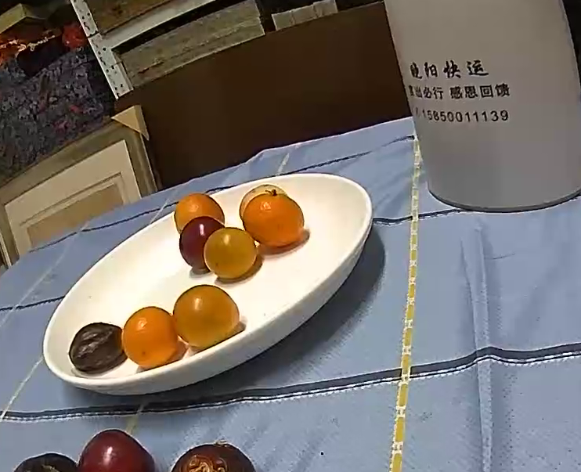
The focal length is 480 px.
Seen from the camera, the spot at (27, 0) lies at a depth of 1.378 meters.
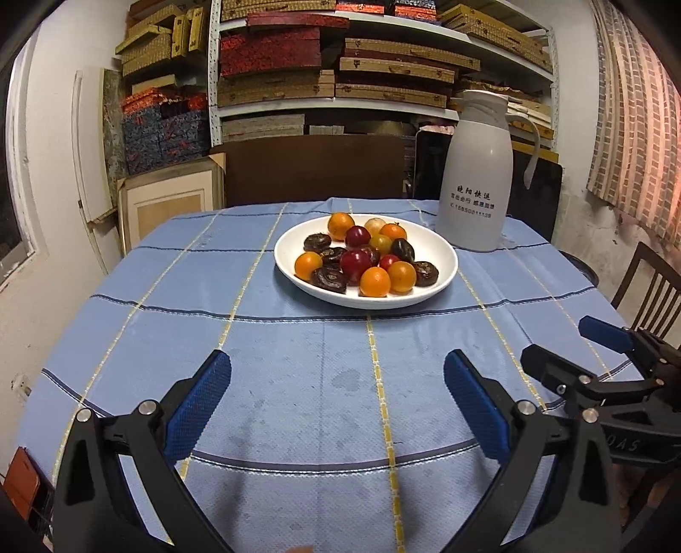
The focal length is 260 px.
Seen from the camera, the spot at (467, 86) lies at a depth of 1.013 meters.
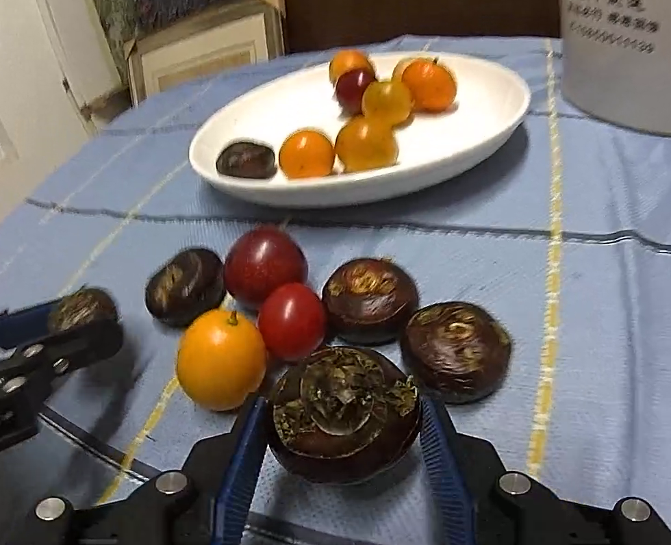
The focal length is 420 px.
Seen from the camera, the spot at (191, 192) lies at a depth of 0.324 meters.
